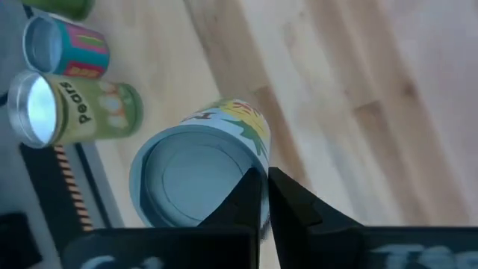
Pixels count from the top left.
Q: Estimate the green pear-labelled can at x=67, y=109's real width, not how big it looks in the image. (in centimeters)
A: 6 centimeters
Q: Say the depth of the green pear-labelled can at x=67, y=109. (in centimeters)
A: 21 centimeters
